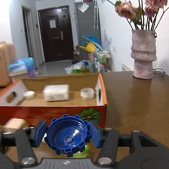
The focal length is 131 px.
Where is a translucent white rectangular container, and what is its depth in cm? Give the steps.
Location: (56, 92)
Edge pixels: (43, 93), (69, 92)
Span in the image = √((69 − 43)² + (93 − 92)²) = 26 px
True span ≈ 8.9 cm
Depth = focal length × true span ÷ span in the image = 131 × 8.9 ÷ 26 = 44.8 cm
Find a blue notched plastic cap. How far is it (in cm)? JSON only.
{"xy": [69, 136], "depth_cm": 13.2}
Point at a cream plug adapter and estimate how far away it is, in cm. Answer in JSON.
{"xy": [14, 124], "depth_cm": 30.2}
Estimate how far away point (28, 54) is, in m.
3.567
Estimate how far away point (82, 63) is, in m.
2.859
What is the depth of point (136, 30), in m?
0.484
